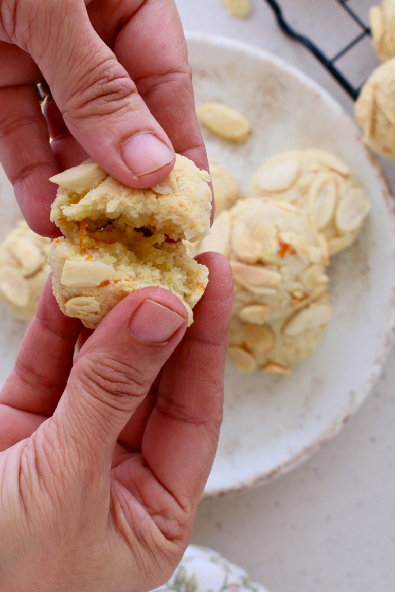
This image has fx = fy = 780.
Q: From the camera's viewpoint, is the sliced almond at (81, 177) closer in than pixel (10, 115)?
(A) Yes (B) No
A: (A) Yes
Q: Straight-line distance, the sliced almond at (81, 177) to pixel (280, 245)?
(A) 12.0 cm (B) 7.9 cm
A: (A) 12.0 cm
Q: what is distance of pixel (280, 245) to the camera
(A) 55.0 cm (B) 31.0 cm
A: (B) 31.0 cm
Q: distance camera pixel (172, 207)
(A) 43.6 cm (B) 20.8 cm
A: (B) 20.8 cm
Q: How far does pixel (162, 4) lie from the point of view of this shot?
(A) 46.5 cm (B) 25.7 cm
A: (B) 25.7 cm
Q: Taking depth into account, what's the distance between pixel (172, 207) and pixel (162, 4)?
(A) 8.7 cm (B) 16.9 cm (C) 2.3 cm (D) 4.5 cm
A: (A) 8.7 cm
